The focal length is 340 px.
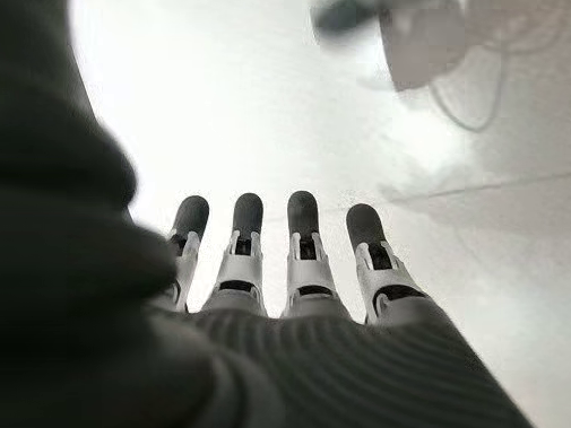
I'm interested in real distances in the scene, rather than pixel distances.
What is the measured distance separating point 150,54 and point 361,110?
15.97 inches

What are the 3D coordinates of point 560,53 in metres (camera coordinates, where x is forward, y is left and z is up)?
(0.436, -0.335, 0.197)

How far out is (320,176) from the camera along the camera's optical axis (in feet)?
1.858

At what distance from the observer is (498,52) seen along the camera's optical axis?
451 mm

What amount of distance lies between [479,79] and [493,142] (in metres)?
0.085

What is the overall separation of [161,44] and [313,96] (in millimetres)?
310

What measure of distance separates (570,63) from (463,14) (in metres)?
0.142

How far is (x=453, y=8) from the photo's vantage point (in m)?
0.450

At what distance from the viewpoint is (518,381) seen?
52.8 centimetres

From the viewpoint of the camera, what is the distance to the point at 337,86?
0.519m

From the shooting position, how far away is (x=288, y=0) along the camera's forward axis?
1.676ft

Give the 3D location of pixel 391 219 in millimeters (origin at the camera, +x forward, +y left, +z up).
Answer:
(540, -164, -8)

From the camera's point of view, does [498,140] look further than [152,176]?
No

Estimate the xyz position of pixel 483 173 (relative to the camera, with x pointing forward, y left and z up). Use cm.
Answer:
(48.7, -26.9, 5.6)

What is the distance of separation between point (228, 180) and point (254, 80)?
0.179m

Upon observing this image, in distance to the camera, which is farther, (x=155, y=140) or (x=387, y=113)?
(x=155, y=140)

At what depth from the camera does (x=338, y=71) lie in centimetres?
51.3

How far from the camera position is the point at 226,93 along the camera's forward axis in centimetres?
58.4

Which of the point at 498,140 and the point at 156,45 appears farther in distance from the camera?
the point at 156,45

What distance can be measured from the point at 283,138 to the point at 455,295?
0.361 m

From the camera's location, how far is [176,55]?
59.7cm
